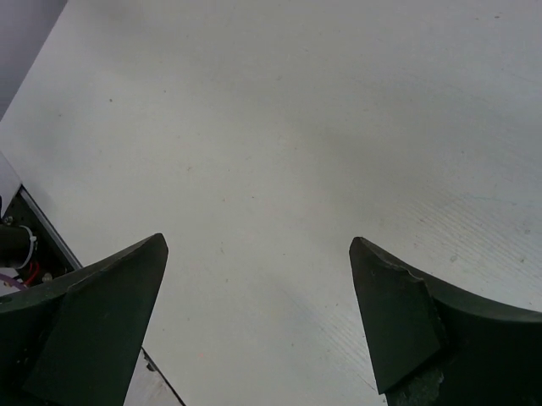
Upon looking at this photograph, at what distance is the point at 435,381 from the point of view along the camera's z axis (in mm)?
74

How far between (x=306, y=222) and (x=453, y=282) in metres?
0.138

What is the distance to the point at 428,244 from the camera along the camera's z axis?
282mm

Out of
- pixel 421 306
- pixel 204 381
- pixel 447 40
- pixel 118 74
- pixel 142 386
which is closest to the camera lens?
pixel 421 306

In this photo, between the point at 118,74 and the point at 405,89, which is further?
the point at 118,74

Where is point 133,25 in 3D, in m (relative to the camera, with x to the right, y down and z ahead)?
(-0.212, -0.280, 0.504)

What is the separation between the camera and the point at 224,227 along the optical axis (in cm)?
37.2

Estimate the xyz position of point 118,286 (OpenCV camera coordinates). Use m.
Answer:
(-0.048, 0.025, 0.103)

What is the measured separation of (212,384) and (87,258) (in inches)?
9.96

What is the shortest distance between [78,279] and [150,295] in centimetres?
4.1

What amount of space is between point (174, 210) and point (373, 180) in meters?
0.238

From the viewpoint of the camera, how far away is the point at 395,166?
305 millimetres

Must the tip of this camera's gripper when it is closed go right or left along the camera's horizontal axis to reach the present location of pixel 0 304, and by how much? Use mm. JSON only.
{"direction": "left", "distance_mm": 54}

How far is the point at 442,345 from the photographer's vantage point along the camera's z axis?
2.79 inches

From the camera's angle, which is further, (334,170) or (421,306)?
(334,170)

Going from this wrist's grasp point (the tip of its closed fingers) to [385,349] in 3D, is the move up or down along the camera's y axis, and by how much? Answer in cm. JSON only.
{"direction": "down", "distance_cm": 2.9}

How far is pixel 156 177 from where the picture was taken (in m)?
0.429

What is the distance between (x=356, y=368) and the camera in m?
0.289

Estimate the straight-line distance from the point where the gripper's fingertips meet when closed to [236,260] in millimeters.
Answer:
215

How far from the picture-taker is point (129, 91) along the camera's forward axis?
482 millimetres

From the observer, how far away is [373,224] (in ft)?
0.999

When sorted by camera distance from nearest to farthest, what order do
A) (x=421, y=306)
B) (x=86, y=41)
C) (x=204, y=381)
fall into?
(x=421, y=306) < (x=204, y=381) < (x=86, y=41)

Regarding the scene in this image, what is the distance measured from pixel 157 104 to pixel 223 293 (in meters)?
0.273

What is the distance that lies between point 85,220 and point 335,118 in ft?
1.239

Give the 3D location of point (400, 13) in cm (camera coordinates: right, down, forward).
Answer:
(12.8, -19.3, 32.6)

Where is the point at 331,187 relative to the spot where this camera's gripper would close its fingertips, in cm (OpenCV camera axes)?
(6.6, -3.7, 17.8)
